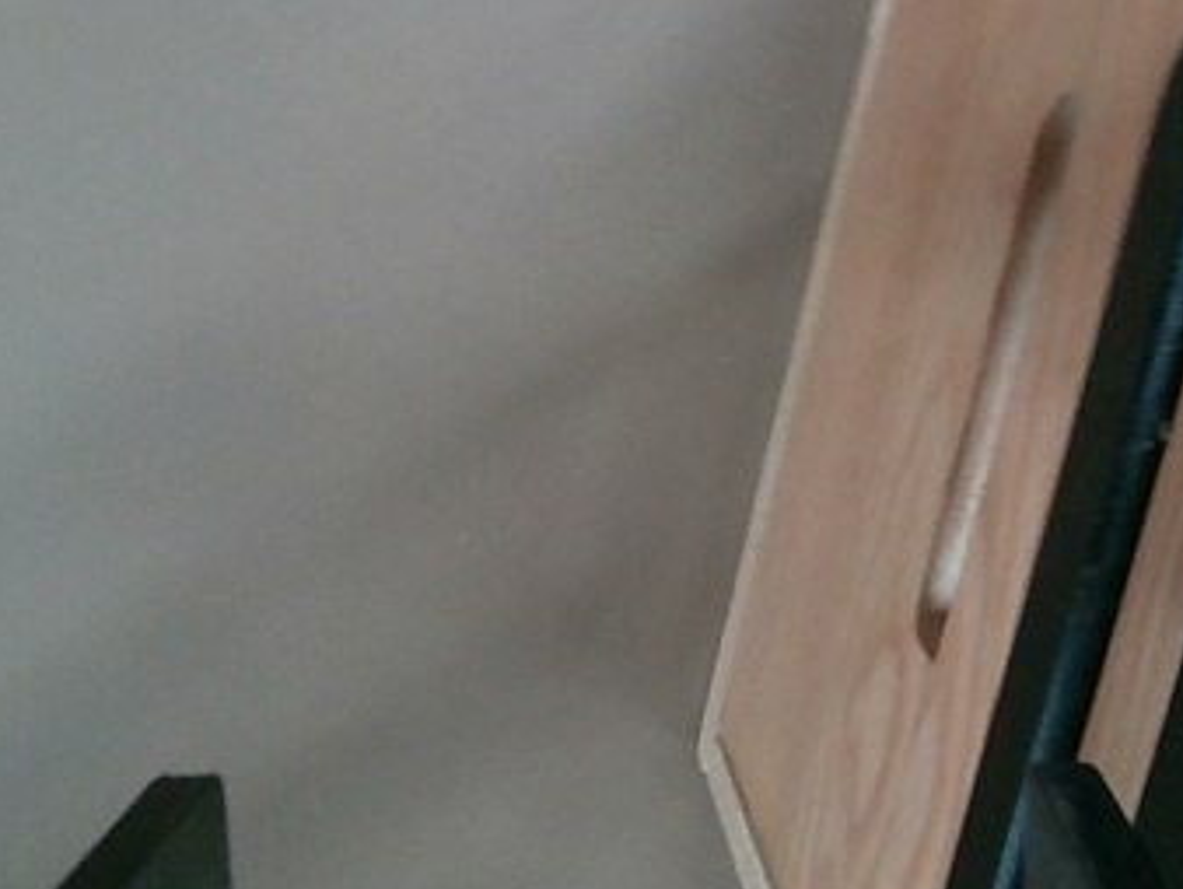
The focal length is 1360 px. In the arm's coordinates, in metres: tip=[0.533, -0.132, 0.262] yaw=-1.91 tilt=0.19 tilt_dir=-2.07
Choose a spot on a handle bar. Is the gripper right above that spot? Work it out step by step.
Handle bar: at (1132, 481)
Spot straight below the gripper: (516, 308)
Offset right in the picture ≈ 0.062 m
Offset up in the picture ≈ 0.029 m (measured parallel to the ground, though from here the point appears below the landing spot)
Picture right, in the arm's axes = (cos(yaw), sin(yaw)) = (cos(-1.91), sin(-1.91)) = (-0.333, -0.943)
Picture up, in the arm's axes = (-sin(yaw), cos(yaw)) = (0.943, -0.333)
Move = offset right × picture right + offset up × picture up = 0.062 × (-0.333, -0.943) + 0.029 × (0.943, -0.333) = (0.007, -0.068) m
Goal = tip + move = (0.533, -0.132) + (0.007, -0.068) = (0.540, -0.200) m
Length of the move = √(0.007² + (-0.068)²) = 0.068 m
Lined up (within 0.02 m)? 0.068 ≥ 0.02, so no
